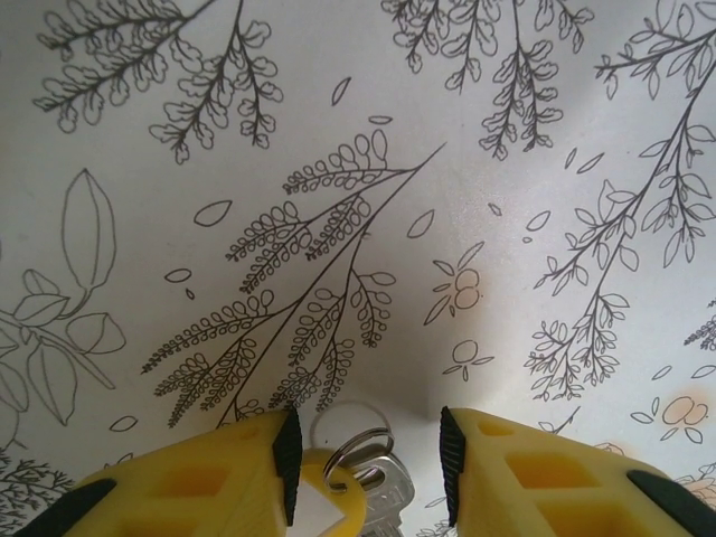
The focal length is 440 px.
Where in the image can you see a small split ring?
(360, 439)

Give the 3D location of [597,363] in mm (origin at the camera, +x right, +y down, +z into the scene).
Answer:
(55, 22, 100)

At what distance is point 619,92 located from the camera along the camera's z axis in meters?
0.078

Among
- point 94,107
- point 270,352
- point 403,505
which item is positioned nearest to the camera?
point 94,107

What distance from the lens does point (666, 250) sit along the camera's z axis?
9.2 centimetres

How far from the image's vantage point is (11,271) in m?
0.072

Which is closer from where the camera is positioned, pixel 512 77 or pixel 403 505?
pixel 512 77

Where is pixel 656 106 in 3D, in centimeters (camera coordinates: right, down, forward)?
(5.4, -3.0, 8.0)

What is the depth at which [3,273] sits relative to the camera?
0.072 m

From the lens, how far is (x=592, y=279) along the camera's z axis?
9.1 centimetres

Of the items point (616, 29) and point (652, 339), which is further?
point (652, 339)

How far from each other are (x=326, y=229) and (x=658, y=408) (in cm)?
9.7

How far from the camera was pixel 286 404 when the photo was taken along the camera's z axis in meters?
0.091

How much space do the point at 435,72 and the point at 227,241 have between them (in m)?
0.045

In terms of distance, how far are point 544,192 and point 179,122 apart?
0.066m

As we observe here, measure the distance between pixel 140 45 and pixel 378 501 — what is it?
0.105 m

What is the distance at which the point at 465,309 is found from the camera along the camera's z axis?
89 millimetres

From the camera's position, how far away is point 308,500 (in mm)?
102

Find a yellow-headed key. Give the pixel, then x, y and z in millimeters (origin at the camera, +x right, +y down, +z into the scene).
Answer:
(333, 506), at (-7, 57, 103)

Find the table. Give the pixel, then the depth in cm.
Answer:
[336,168], 7.5 cm
